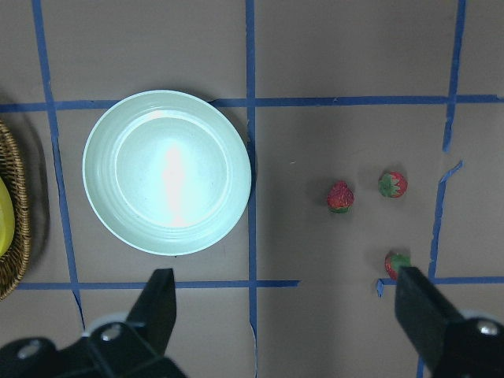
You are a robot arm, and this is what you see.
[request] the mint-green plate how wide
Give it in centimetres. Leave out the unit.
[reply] 19.8
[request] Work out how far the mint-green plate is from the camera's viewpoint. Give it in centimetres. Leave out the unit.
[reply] 44.8
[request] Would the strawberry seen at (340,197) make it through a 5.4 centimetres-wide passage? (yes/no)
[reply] Yes.
